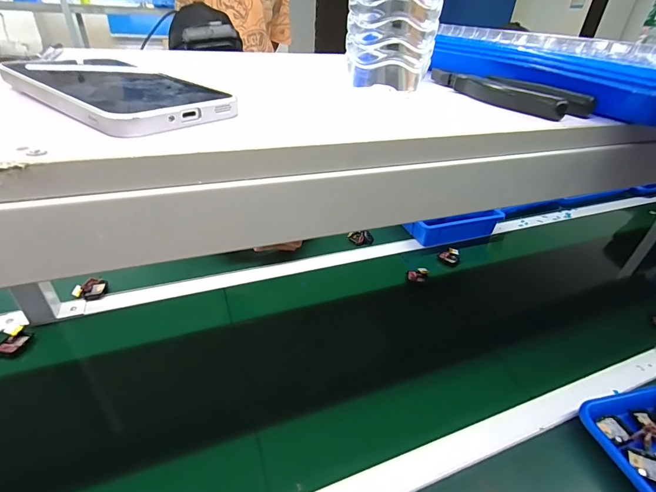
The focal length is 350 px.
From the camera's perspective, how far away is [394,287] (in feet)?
2.410

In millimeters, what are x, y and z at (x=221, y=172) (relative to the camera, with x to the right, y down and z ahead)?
(-53, -36, 174)

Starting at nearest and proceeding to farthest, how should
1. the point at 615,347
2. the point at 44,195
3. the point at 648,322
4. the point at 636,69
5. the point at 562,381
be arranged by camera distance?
the point at 44,195 < the point at 636,69 < the point at 562,381 < the point at 615,347 < the point at 648,322

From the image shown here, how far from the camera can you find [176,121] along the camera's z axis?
0.186m

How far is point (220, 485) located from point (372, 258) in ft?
1.704

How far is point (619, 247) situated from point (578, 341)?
1168 millimetres

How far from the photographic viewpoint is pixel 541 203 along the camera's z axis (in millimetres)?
1065

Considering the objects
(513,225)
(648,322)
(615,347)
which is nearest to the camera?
(615,347)

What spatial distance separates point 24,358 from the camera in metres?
0.574

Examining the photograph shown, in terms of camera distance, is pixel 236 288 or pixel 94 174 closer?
pixel 94 174

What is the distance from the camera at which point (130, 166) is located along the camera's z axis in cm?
15.8

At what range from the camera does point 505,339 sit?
0.640 meters

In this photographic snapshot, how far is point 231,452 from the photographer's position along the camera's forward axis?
0.437m

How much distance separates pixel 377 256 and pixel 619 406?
480mm

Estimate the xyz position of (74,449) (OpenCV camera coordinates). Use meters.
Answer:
(-0.485, 0.390, 0.674)

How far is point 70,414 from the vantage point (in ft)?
2.249

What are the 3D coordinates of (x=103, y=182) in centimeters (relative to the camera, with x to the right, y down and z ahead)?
(-10.1, -2.8, 15.7)

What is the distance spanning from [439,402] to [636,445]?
0.255 metres

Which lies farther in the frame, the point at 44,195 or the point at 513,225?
the point at 513,225

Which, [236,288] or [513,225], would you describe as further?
[513,225]

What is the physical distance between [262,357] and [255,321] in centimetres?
6.6

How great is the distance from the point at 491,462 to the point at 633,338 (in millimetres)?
454

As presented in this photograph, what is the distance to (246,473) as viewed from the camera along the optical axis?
42.5cm
